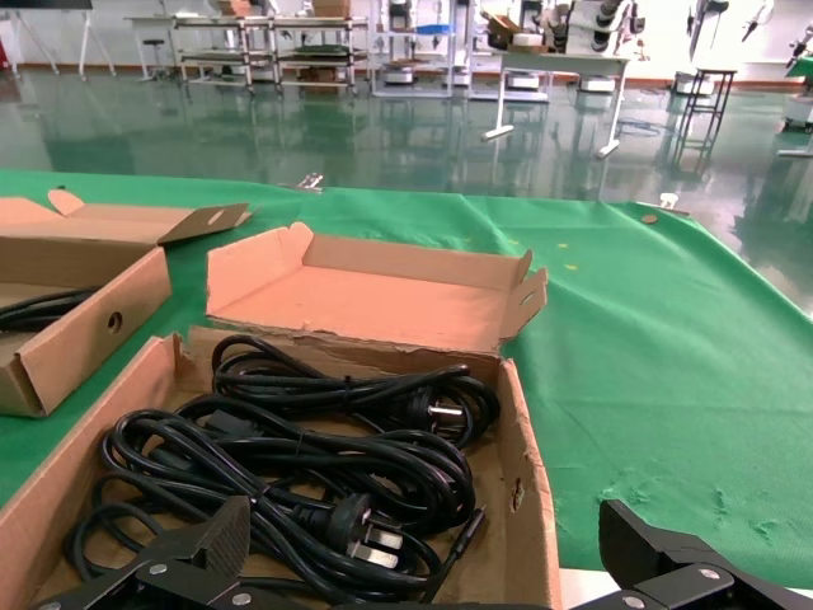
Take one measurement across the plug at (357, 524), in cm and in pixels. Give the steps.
Real span ≈ 5.5 cm
Edges: (297, 506), (402, 538)
Apparent span = √((402 - 297)² + (538 - 506)²) = 110 px
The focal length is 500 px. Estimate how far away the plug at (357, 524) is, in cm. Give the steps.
Distance from the camera = focal length · real span / apparent span = 500 · 5.5 / 110 = 25.0 cm
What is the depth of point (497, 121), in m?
3.898
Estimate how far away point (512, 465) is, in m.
0.271
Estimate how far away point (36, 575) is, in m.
0.238
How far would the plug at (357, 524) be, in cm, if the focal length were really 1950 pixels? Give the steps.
Distance from the camera = focal length · real span / apparent span = 1950 · 5.5 / 110 = 97.5 cm
